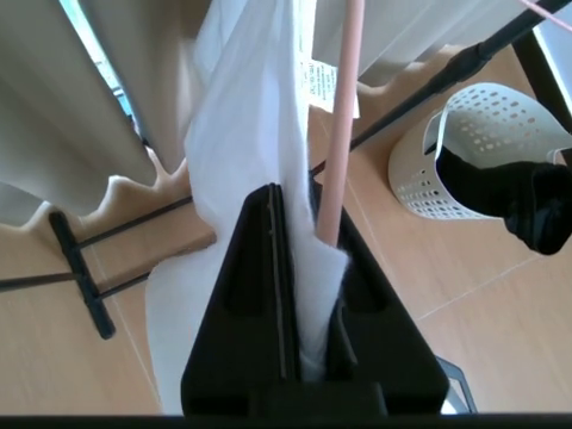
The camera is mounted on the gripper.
depth order the spot at [35, 138] vs the spot at [160, 230] - farther = The spot at [160, 230]
depth order the spot at [521, 360] vs the spot at [2, 159] - farther = The spot at [521, 360]
the spot at [466, 266] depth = 1.39m
depth of the spot at [458, 221] = 1.40m
